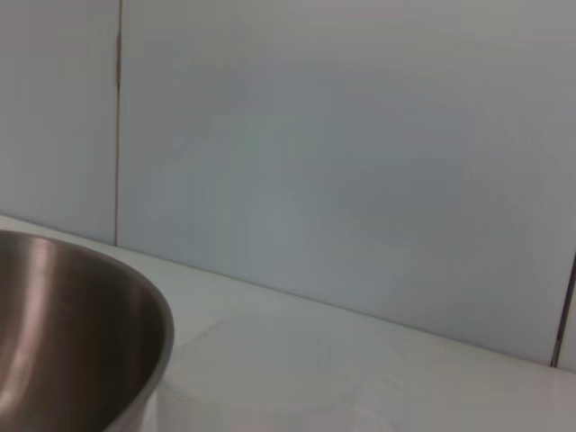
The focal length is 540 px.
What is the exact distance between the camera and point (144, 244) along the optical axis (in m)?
0.531

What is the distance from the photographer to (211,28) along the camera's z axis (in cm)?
44.4

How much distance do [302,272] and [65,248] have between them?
0.810 ft

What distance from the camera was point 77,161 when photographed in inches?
21.81

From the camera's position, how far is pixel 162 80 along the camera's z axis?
18.89 inches

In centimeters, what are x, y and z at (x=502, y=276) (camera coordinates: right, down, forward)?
(14.8, 4.2, 39.1)

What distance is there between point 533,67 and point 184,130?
28.0cm

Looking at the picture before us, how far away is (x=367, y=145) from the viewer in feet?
1.341

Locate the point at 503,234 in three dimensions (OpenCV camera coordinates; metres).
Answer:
(0.146, 0.012, 0.383)

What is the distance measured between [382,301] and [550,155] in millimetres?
163

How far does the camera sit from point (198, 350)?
1.167 ft

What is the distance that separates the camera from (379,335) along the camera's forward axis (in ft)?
1.345

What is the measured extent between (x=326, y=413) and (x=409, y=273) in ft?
0.501

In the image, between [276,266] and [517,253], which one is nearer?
[517,253]

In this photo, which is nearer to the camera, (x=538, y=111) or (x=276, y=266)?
(x=538, y=111)

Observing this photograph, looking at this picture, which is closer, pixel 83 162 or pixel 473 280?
pixel 473 280

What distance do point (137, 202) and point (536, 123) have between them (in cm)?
35.3

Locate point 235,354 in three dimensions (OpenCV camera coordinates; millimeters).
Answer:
(-38, 89, 357)

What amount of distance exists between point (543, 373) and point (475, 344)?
0.050 metres

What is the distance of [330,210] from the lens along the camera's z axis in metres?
0.434

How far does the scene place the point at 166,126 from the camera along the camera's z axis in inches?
19.22
